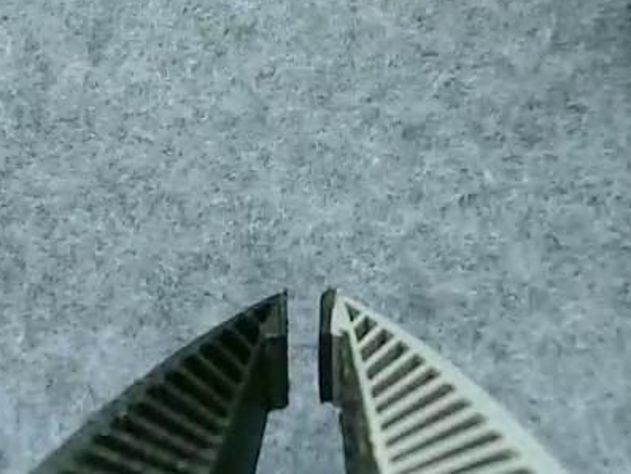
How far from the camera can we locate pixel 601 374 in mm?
133

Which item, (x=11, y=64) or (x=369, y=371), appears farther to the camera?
(x=11, y=64)

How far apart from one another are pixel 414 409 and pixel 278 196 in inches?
2.38

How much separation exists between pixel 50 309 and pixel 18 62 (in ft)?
0.177

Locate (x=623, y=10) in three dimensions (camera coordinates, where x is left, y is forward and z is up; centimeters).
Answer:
(-6.1, 14.0, 4.5)

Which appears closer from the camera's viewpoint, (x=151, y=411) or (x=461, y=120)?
(x=151, y=411)

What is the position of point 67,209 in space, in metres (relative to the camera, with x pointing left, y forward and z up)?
(0.052, 0.150, 0.006)

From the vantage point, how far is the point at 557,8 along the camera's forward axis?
14.2 centimetres

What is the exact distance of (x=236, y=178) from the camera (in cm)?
14.6

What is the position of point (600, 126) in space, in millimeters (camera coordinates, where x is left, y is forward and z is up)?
(-55, 139, 21)

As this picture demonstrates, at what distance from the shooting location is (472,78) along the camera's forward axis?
143 millimetres

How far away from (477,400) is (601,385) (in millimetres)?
47

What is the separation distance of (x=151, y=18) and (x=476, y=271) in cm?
8.6

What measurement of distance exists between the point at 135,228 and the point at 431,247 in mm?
60

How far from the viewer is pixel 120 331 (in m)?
0.146

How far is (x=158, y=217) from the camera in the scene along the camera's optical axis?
14.7cm

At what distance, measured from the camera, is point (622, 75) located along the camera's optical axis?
13.9cm

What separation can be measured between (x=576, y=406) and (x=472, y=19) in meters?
0.077

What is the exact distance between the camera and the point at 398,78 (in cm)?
14.5

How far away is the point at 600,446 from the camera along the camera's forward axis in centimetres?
13.2

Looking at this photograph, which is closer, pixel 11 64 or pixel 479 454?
pixel 479 454
